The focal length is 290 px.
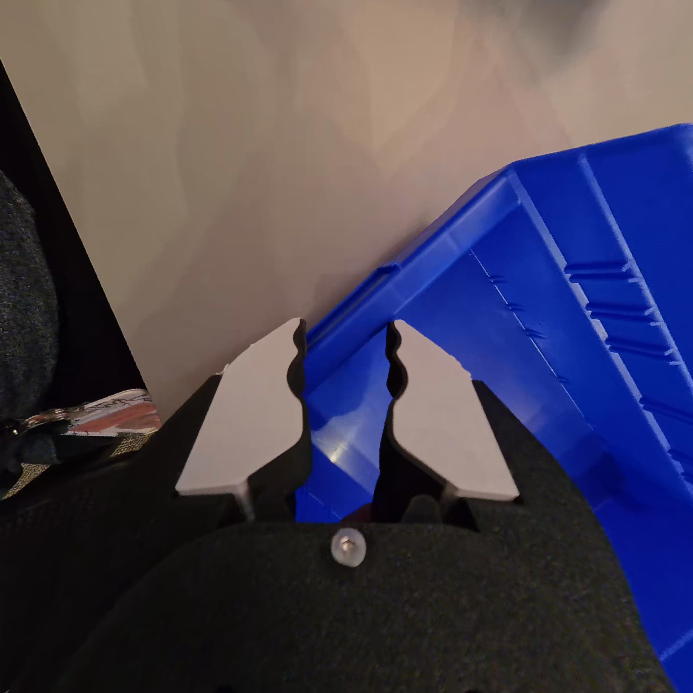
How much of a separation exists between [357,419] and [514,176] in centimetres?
15.3

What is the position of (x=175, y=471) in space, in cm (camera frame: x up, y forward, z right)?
(-2.8, 6.4, -3.8)

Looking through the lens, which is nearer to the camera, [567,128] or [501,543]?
[501,543]

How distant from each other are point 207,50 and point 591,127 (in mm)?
214

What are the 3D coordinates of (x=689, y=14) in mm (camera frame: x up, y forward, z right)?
(189, 165, 195)

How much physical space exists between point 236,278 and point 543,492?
0.523ft

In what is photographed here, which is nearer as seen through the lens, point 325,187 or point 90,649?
point 90,649

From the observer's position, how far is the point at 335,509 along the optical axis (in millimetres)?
204

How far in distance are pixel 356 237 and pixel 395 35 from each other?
0.097 m

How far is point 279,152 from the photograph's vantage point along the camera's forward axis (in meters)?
0.151

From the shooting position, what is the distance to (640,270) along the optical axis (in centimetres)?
11.0

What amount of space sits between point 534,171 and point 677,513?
0.272 meters

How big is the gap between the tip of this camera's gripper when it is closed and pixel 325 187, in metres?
0.078

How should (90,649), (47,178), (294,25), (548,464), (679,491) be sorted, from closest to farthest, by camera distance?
(90,649) < (548,464) < (294,25) < (47,178) < (679,491)

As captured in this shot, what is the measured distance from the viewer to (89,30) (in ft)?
0.417

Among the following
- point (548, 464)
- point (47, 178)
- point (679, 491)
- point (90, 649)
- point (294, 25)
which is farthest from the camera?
point (679, 491)

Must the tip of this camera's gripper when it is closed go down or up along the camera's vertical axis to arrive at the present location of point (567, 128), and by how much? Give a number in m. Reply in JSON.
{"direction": "up", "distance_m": 0.117}

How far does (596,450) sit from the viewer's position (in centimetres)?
23.3

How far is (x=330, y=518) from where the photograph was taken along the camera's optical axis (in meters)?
0.197

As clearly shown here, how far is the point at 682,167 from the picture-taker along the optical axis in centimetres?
8.2

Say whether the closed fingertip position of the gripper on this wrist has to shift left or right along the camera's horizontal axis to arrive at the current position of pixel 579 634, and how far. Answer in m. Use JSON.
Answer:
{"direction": "right", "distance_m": 0.032}

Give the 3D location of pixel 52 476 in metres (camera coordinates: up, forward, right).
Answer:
(-0.064, 0.143, -0.145)

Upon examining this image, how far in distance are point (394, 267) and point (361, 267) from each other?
46mm

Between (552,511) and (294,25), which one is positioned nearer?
(552,511)

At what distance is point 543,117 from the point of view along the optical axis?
16.7 cm

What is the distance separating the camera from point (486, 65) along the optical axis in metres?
0.156

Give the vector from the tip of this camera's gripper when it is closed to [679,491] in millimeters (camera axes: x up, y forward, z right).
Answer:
(-107, 51, 221)
